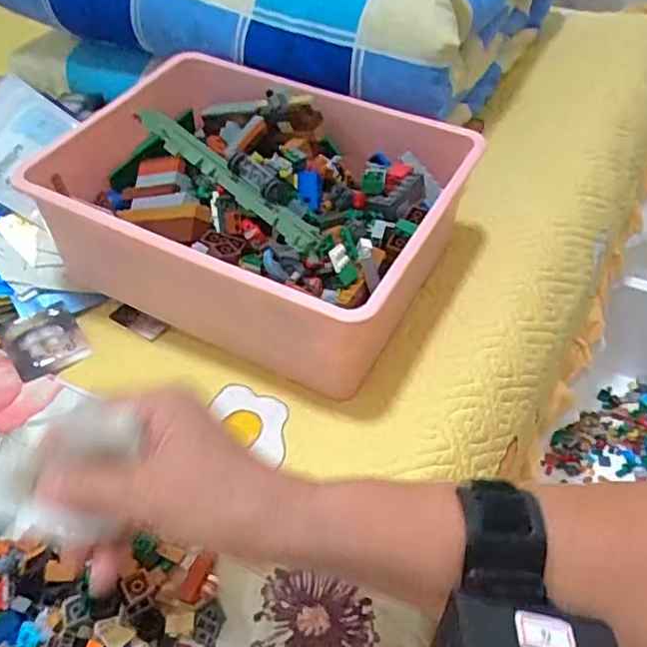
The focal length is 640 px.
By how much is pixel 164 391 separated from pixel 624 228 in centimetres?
61.8

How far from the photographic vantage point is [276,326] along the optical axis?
0.45m

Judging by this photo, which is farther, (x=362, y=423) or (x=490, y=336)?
(x=490, y=336)

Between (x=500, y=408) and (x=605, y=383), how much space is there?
580 mm

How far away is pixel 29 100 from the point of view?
61.4 centimetres

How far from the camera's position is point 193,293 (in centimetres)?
47.2

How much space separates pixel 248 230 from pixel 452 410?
7.88 inches

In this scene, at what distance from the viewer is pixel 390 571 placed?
280 mm

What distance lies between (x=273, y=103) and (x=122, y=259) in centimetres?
18.4

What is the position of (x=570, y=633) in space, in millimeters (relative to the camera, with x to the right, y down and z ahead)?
(98, 123, 255)

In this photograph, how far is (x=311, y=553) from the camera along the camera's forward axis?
278 mm

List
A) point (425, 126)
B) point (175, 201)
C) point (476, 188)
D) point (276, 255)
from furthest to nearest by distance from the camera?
1. point (476, 188)
2. point (425, 126)
3. point (175, 201)
4. point (276, 255)

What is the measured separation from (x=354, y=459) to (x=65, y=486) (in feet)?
0.68

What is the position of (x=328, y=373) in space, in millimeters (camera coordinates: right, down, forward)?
(4, 37, 466)

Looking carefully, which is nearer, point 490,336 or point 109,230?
point 109,230

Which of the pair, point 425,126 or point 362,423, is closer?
point 362,423

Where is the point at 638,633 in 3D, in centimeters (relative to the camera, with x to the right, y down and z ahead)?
(13.8, 13.5, 28.0)

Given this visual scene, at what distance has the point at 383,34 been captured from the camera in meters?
0.52

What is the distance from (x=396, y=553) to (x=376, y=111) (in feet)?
1.30

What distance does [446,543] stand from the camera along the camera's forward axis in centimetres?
28.0

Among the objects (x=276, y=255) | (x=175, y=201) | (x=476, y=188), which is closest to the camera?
(x=276, y=255)

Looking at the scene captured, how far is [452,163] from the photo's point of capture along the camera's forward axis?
0.57m

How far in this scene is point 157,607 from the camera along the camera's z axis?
36.5 cm
